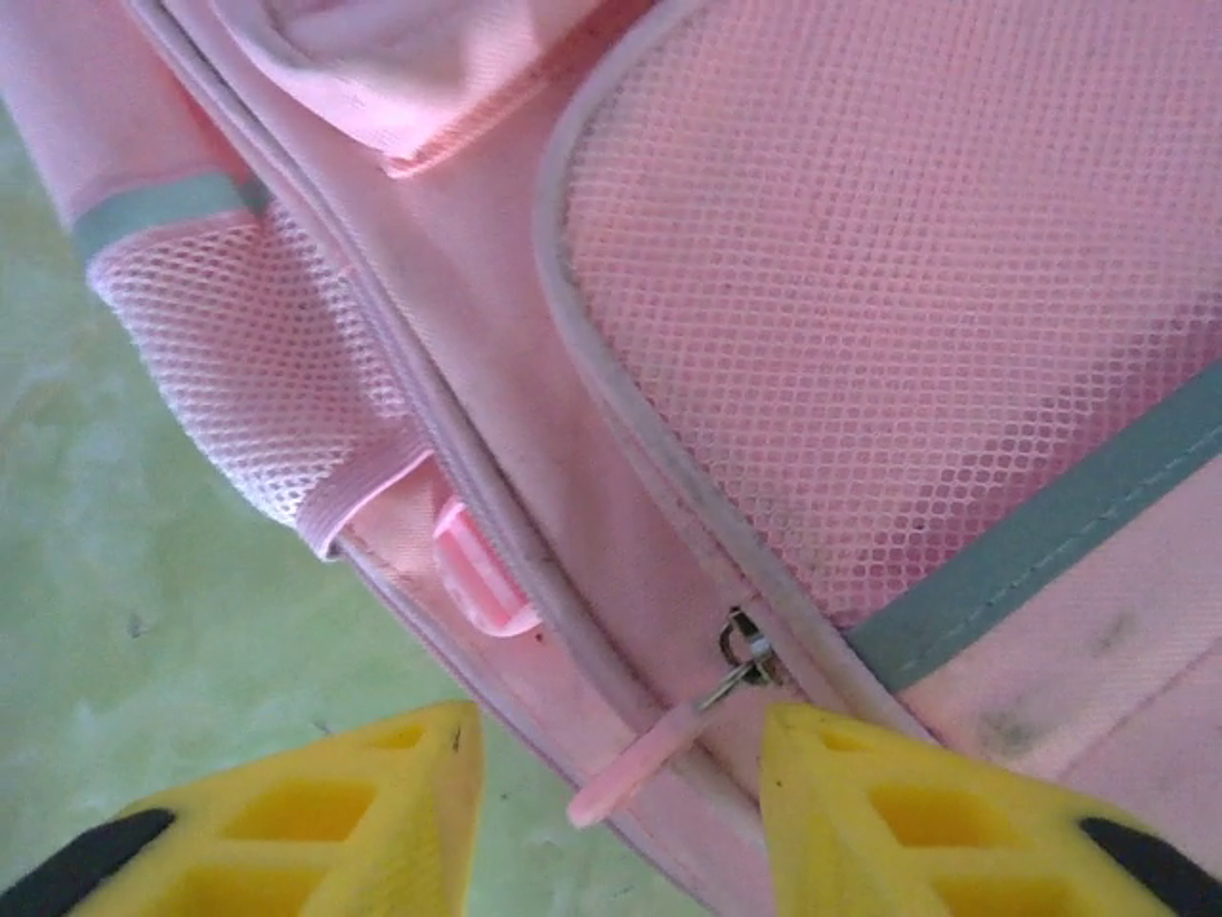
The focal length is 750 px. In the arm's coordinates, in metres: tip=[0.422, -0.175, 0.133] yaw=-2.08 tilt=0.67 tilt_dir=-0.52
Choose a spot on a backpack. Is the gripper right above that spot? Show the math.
Backpack: pixel (860, 287)
Where the gripper would land: (619, 670)
Offset right in the picture ≈ 0.033 m
Offset up in the picture ≈ 0.055 m
Picture right, in the arm's axes = (cos(yaw), sin(yaw)) = (cos(-2.08), sin(-2.08)) = (-0.487, -0.873)
Picture up, in the arm's axes = (-sin(yaw), cos(yaw)) = (0.873, -0.487)
Move = offset right * picture right + offset up * picture up = 0.033 * (-0.487, -0.873) + 0.055 * (0.873, -0.487) = (0.032, -0.056) m
Goal = tip + move = (0.422, -0.175) + (0.032, -0.056) = (0.454, -0.231) m
Length of the move = sqrt(0.032^2 + (-0.056)^2) = 0.064 m
Lined up (within 0.02 m)? 0.064 >= 0.02, so no
